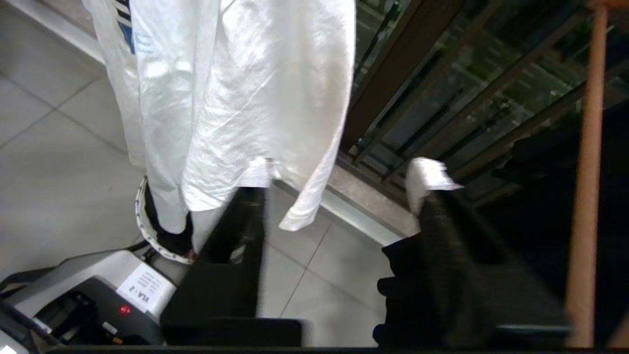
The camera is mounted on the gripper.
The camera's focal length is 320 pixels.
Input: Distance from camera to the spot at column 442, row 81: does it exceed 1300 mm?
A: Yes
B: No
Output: B
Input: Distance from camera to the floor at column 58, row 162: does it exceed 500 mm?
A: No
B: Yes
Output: B
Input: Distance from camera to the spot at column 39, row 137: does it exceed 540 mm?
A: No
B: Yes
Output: B
